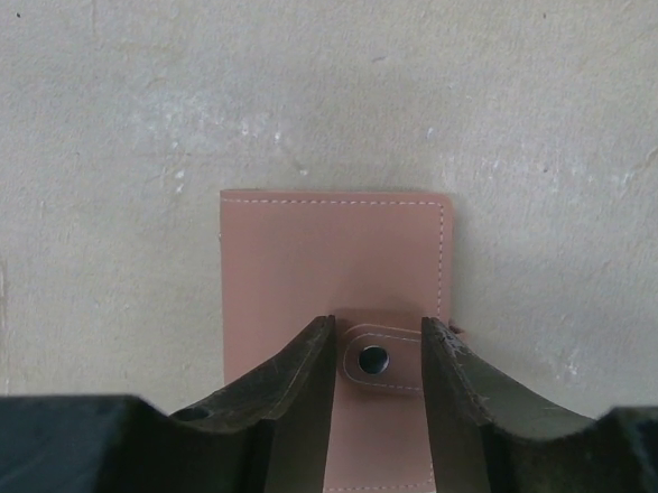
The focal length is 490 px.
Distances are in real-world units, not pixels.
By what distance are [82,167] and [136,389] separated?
3.32 inches

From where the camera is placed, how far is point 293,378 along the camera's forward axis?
94 mm

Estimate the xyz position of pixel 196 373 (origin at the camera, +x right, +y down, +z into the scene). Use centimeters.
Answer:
(-4.9, 4.8, 19.0)

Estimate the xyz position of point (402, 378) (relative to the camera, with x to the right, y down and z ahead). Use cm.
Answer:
(2.4, 4.2, 15.5)

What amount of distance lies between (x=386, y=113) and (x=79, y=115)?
10.6cm

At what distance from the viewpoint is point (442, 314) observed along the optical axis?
0.159 meters

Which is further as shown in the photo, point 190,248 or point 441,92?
point 190,248

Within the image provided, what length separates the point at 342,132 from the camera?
6.53 inches

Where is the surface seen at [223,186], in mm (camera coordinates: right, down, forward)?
(-36, -21, 175)

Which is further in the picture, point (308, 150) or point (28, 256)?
point (28, 256)

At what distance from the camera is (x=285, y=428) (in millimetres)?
66

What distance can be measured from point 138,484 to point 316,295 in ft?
0.405

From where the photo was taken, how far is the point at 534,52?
0.152m

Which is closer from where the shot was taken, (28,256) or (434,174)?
(434,174)

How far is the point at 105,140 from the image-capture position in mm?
178

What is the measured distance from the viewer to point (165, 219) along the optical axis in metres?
0.180

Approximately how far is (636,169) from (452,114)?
0.215ft

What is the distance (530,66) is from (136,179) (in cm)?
14.0

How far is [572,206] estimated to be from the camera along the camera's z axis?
159 mm

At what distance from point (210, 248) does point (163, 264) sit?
0.019 meters

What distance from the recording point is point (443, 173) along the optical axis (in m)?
0.163
